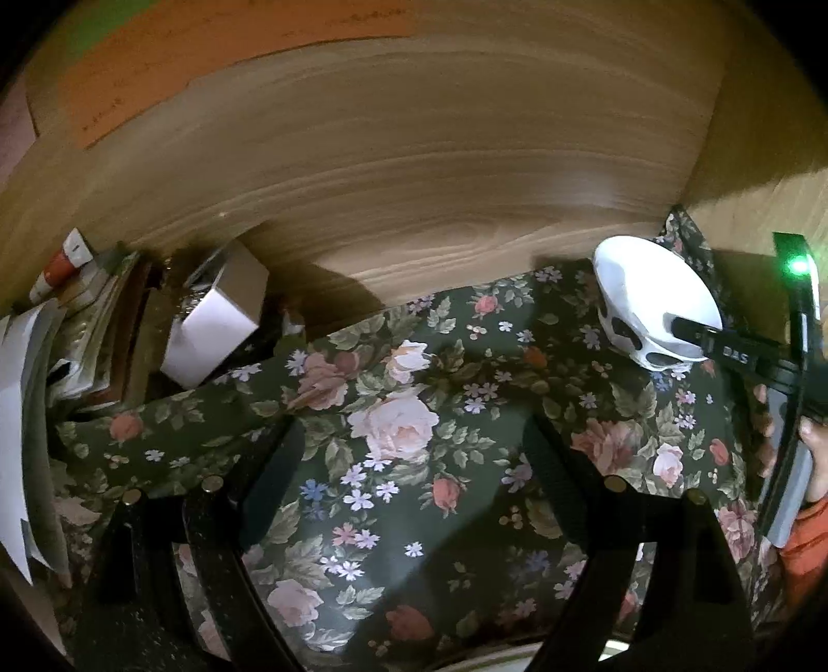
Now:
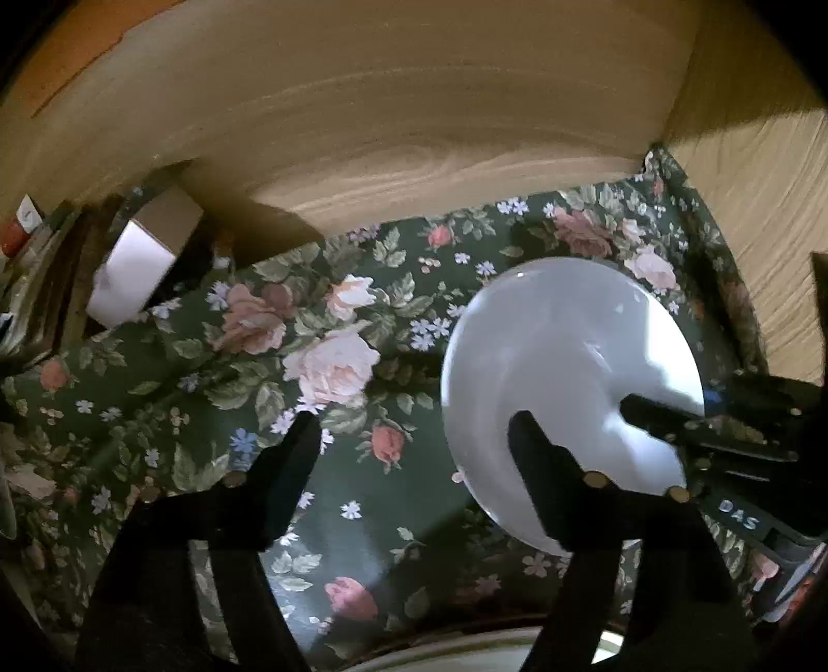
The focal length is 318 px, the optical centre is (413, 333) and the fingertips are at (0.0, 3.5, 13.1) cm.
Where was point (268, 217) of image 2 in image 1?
[331, 282]
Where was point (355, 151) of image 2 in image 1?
[415, 225]
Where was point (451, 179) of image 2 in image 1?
[498, 251]
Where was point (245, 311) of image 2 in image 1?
[318, 376]
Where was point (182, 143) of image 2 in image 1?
[251, 205]
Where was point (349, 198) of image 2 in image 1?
[407, 267]
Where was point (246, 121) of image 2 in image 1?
[317, 191]
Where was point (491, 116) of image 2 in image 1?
[536, 194]
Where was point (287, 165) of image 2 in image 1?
[353, 235]
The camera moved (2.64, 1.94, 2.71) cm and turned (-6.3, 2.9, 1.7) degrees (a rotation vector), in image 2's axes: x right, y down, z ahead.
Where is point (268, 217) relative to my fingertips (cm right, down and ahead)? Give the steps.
In image 1: (331, 282)
Lens distortion: too large to triangulate
Depth ~ 19.9 cm
Right of the camera ~ -10.3 cm
Down from the camera ~ -8.2 cm
Offset = (right, down, depth) - fingertips = (-10.3, -8.2, 19.9) - (0.0, 3.5, 13.1) = (-10.3, -11.7, 6.8) cm
Between the fingers? no
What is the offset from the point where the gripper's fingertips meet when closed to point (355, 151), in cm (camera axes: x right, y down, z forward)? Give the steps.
In image 1: (415, 225)
Lens distortion: too large to triangulate
Depth ~ 18.2 cm
Right of the camera ~ -3.8 cm
Down from the camera ~ -12.0 cm
Offset = (right, down, depth) - fingertips = (-3.8, -12.0, 18.2) - (0.0, 3.5, 13.1) = (-3.8, -15.5, 5.1) cm
Between the fingers? no
